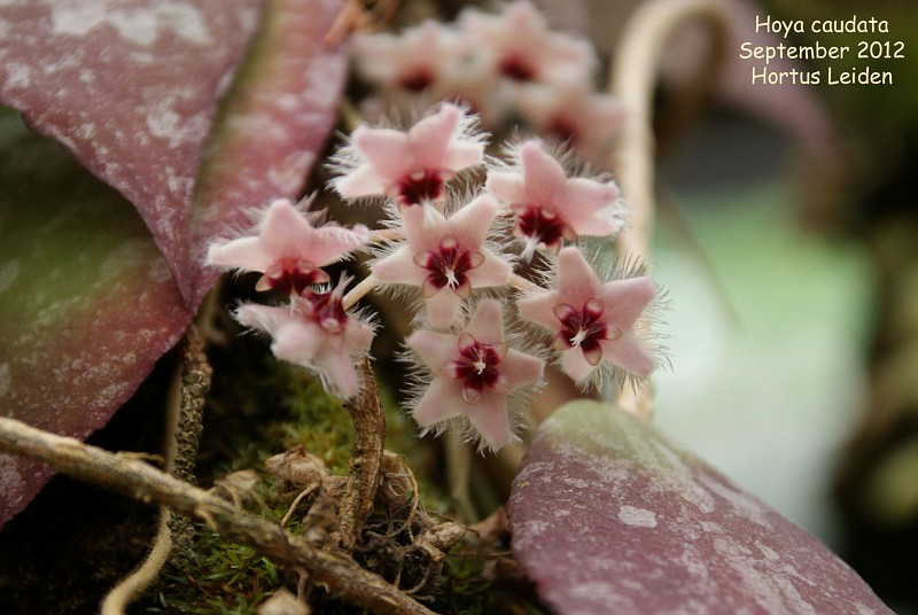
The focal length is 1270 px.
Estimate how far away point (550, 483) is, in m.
0.110
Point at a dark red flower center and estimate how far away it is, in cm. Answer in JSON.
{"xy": [477, 367], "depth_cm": 11.2}
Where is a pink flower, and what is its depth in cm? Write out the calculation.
Location: (287, 249)
Edges: (207, 258), (366, 240)
Apparent size = √((366 − 207)² + (258 − 240)²) = 160 px
Actual size ≈ 1.4 cm
Distance from the camera = focal length × actual size / apparent size = 1270 × 1.4 / 160 = 11.1 cm
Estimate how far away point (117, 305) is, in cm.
11.7
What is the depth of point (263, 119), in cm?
13.6
